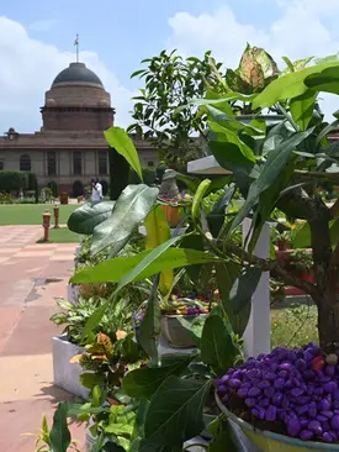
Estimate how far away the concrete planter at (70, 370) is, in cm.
316.4
